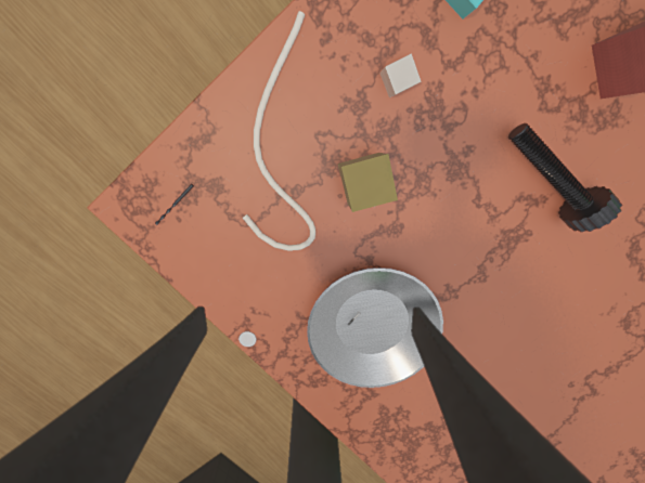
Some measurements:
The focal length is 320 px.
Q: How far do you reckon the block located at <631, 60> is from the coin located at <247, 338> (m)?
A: 0.473
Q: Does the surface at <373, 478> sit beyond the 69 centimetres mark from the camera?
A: yep
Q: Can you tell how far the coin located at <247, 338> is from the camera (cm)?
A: 39.3
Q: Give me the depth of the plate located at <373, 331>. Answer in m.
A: 0.394
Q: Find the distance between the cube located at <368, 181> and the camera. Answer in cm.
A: 29.8
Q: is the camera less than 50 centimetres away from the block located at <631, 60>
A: yep
